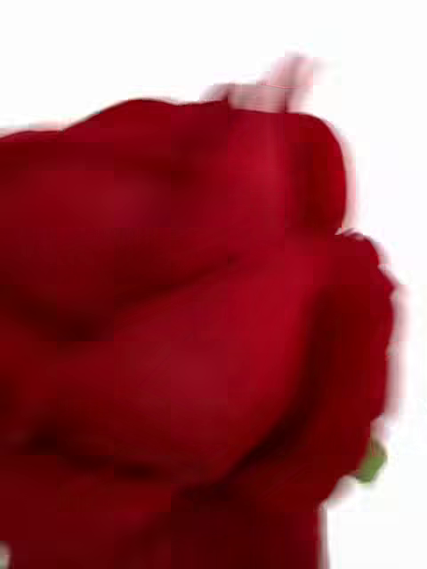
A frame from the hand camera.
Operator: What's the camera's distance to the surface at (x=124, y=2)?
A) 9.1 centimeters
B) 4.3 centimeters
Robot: A)
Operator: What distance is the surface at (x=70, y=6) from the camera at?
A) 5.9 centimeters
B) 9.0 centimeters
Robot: B)
